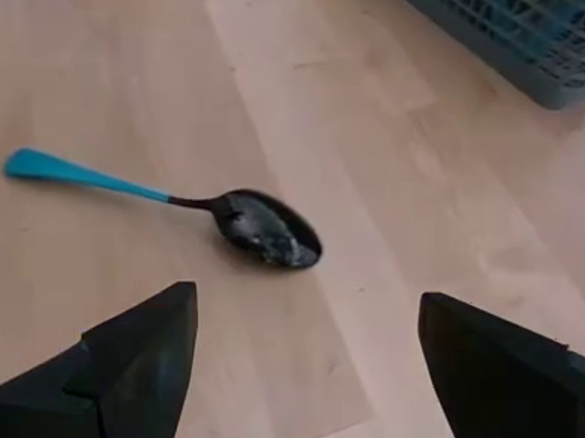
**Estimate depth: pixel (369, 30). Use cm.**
40.0

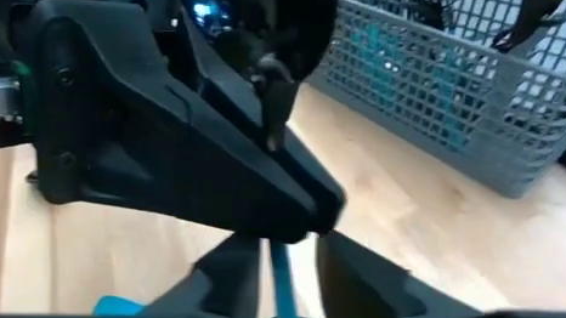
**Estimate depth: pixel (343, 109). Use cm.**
49.1

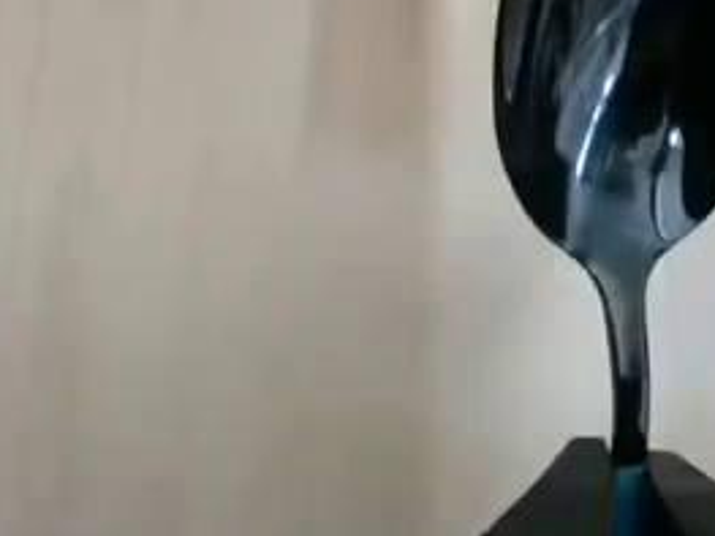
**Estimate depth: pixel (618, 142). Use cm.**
9.2

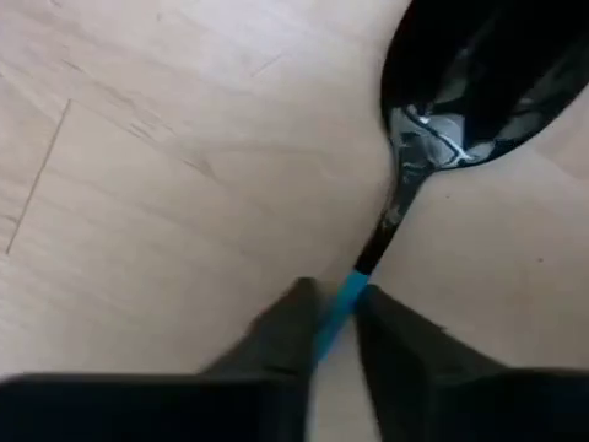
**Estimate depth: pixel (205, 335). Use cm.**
10.9

